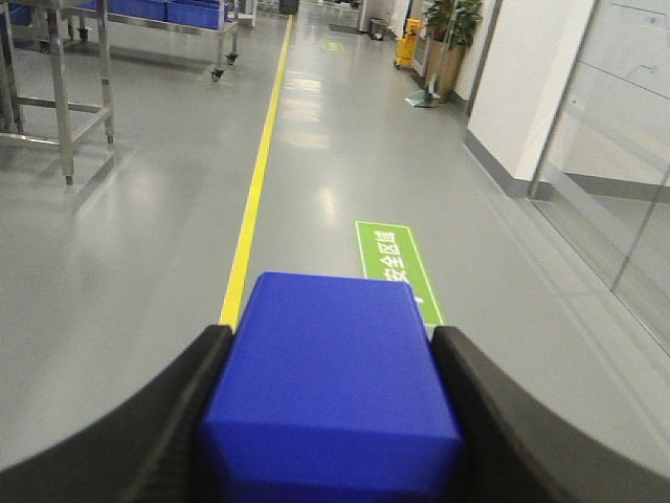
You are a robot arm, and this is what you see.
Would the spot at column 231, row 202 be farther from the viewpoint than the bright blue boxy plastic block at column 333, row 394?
Yes.
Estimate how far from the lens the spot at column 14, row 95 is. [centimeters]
Estimated at 267.7 cm.
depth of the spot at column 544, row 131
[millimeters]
Somewhere near 2872 mm.
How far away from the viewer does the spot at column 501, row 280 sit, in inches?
About 86.3 in.
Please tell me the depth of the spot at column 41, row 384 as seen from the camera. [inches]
The spot at column 41, row 384 sits about 52.6 in away.
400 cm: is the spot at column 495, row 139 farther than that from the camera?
No.
